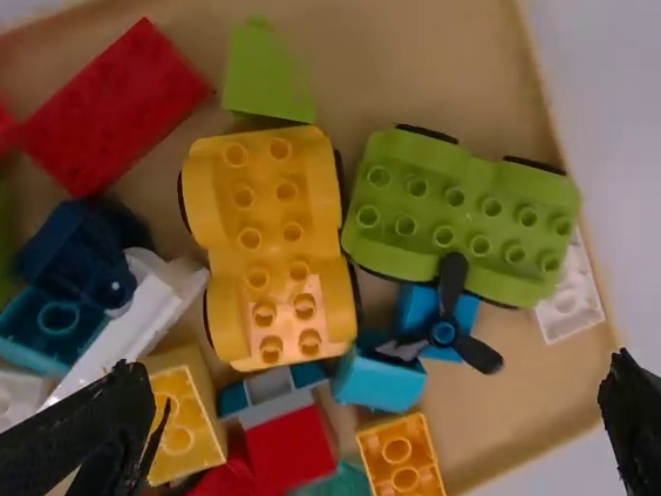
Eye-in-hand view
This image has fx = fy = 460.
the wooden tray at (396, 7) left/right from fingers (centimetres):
1.0 right
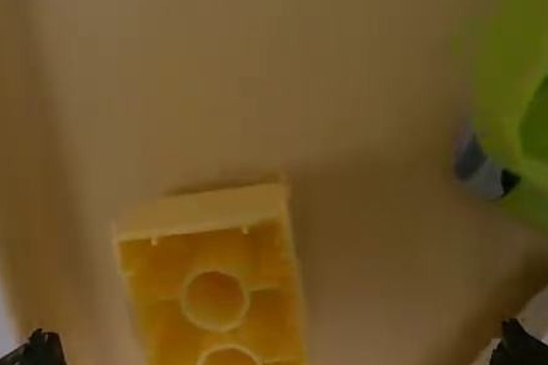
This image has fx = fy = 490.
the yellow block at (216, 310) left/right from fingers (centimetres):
1.2 left
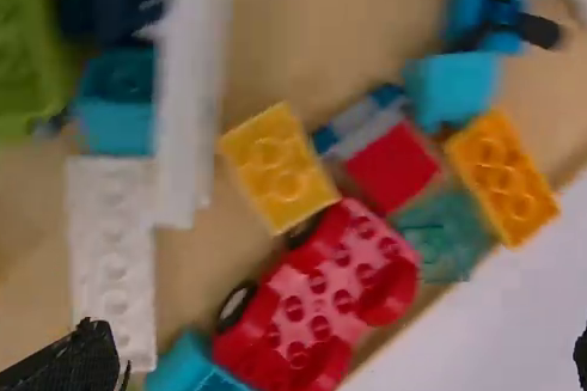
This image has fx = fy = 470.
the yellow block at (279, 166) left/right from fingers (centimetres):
2.6 left
